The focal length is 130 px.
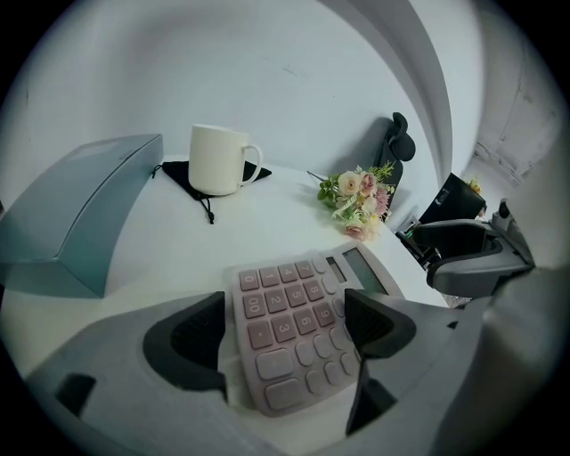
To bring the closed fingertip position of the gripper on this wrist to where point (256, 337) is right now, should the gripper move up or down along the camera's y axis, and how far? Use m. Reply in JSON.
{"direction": "down", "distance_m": 0.022}

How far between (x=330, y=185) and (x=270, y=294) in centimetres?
27.4

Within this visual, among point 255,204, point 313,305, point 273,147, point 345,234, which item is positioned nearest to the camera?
point 313,305

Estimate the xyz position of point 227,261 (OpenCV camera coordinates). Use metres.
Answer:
(-0.059, 0.035, 0.129)

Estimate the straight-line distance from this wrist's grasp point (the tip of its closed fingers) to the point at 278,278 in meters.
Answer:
0.016

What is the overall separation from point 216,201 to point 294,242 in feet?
0.427

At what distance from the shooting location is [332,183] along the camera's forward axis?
0.294 m

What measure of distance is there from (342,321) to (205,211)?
0.194 metres

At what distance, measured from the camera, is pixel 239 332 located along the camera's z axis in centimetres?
7.8

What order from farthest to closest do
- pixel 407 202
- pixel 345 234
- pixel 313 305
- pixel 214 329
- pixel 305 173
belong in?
pixel 407 202 > pixel 305 173 > pixel 345 234 > pixel 313 305 > pixel 214 329

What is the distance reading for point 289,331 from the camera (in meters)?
0.080

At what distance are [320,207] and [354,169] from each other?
1.623 ft

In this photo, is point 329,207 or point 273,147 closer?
point 329,207

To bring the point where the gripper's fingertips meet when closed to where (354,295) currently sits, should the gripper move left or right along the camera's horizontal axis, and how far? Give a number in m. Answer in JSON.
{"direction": "right", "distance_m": 0.034}

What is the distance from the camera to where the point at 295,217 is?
0.742 feet

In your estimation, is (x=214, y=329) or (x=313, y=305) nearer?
(x=214, y=329)

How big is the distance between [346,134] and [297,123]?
0.768ft

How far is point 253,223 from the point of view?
18.3cm

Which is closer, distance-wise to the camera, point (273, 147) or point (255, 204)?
point (255, 204)

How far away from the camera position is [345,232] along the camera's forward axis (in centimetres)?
24.4

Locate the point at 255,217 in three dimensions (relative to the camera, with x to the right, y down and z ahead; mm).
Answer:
(-43, -13, 192)

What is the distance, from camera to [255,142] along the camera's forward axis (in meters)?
0.370

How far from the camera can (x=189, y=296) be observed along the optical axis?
9.1cm

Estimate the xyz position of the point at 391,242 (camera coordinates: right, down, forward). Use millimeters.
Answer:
(271, 41, 291)

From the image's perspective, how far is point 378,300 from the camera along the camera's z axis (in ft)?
0.188

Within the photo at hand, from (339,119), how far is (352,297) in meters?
0.582

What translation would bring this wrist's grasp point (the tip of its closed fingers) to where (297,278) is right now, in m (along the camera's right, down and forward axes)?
(0.002, -0.008, 0.002)
